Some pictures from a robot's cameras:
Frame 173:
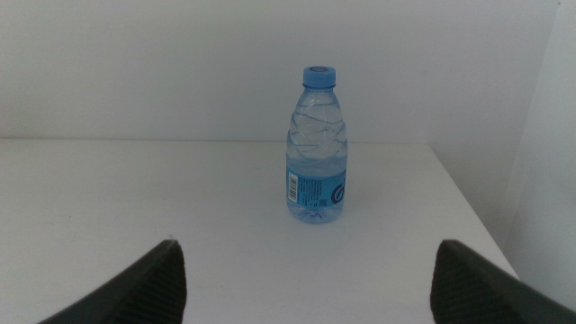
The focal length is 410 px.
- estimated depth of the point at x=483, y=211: 27.9 inches
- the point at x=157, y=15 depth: 22.4 inches
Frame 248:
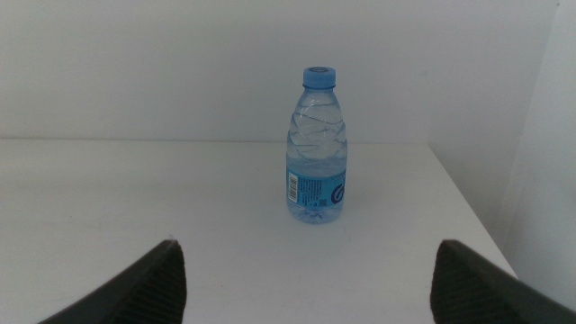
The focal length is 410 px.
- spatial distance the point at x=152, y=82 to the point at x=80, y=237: 11.1 inches
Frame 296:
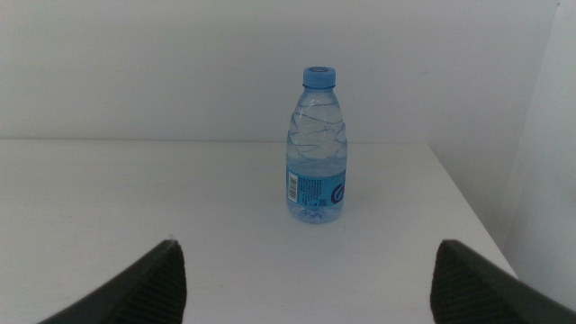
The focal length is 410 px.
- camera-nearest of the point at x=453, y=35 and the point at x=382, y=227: the point at x=382, y=227
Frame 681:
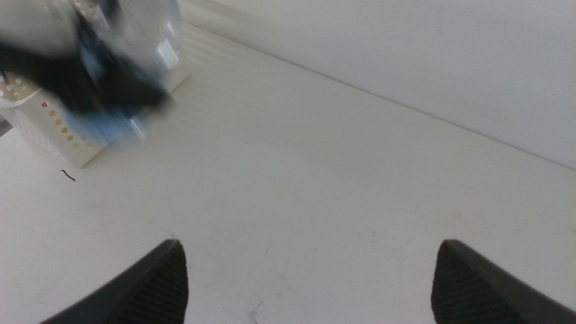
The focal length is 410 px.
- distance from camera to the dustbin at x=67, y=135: 20.5 inches
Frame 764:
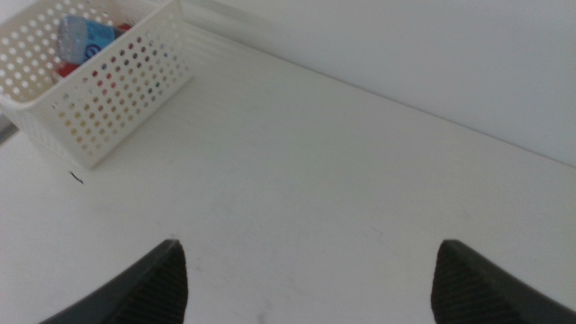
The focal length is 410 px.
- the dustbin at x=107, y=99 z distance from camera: 21.0 inches
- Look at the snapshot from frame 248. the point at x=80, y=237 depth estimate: 16.2 inches
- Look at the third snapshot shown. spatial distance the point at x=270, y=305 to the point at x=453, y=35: 17.7 inches
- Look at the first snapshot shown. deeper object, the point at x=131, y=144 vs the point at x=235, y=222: the point at x=131, y=144
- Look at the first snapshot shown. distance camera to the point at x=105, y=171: 21.3 inches
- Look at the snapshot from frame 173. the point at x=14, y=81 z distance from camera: 24.1 inches
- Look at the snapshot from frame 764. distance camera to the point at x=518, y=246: 18.7 inches
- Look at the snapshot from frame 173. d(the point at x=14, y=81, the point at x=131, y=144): 7.7 inches
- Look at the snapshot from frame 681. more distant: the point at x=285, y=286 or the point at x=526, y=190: the point at x=526, y=190
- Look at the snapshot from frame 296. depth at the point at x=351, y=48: 23.0 inches
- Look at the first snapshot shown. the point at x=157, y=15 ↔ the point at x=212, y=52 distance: 3.5 inches
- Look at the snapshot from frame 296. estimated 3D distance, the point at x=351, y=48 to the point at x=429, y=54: 4.4 inches
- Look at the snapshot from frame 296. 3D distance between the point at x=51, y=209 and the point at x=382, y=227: 14.3 inches
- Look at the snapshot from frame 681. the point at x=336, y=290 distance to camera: 17.9 inches
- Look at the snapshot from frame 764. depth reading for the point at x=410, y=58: 21.9 inches
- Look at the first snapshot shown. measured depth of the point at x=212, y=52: 23.3 inches
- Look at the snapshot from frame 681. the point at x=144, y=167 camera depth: 22.3 inches
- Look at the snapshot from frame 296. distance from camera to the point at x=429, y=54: 23.1 inches
